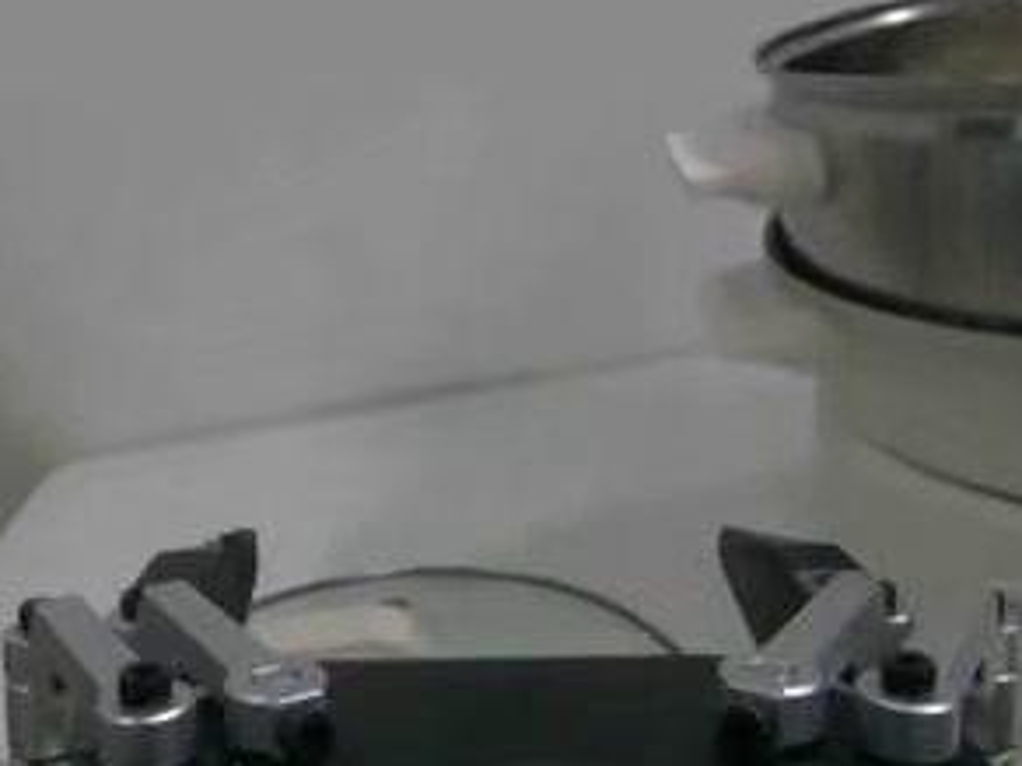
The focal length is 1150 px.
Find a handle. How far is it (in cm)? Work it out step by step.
Location: (750, 159)
Endpoints: (670, 160), (824, 160)
Size in the image = 824 − 670 = 154 px
Real size ≈ 5.5 cm
Depth = focal length × real size / size in the image = 1150 × 5.5 / 154 = 41.1 cm
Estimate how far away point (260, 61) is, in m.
0.707
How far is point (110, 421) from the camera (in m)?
0.771
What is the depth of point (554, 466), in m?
0.628
